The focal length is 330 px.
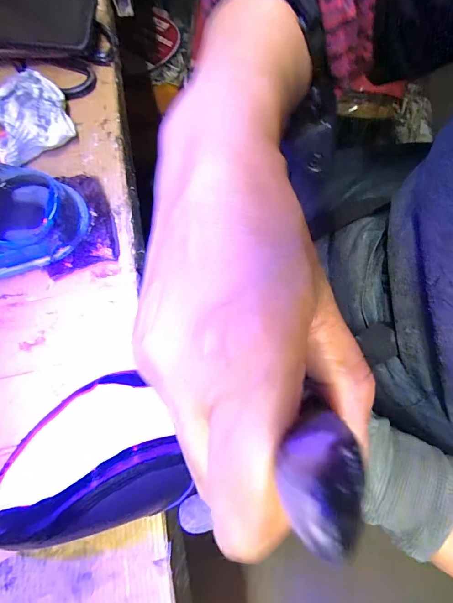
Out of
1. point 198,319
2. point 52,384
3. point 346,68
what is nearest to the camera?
point 198,319

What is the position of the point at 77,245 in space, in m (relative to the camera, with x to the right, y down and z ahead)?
(-0.133, -0.056, 0.316)

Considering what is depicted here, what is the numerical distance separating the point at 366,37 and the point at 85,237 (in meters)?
0.276

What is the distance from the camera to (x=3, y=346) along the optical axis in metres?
0.317

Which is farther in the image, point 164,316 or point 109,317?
point 109,317

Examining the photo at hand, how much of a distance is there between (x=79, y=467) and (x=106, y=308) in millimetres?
130

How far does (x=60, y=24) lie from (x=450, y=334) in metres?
0.466

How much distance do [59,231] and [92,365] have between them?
0.118m

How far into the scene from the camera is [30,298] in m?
0.322

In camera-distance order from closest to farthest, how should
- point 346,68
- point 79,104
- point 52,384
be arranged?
point 346,68, point 52,384, point 79,104

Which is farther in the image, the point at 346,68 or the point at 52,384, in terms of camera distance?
the point at 52,384

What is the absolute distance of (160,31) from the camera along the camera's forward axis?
2.323ft

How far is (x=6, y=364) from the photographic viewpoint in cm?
31.6

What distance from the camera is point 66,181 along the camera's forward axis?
32.7 cm

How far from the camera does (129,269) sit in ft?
1.057

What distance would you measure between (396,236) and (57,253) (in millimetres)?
299

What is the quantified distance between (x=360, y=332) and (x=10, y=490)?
286 mm

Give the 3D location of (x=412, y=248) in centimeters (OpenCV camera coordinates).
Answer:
(14.5, -4.3, 23.8)

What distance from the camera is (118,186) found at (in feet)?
1.099

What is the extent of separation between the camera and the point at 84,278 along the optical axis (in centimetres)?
32.2

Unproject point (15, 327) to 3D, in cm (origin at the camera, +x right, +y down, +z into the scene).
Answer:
(-18.1, 1.7, 31.9)

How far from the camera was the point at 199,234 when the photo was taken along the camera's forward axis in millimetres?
101

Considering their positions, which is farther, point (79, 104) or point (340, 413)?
point (79, 104)
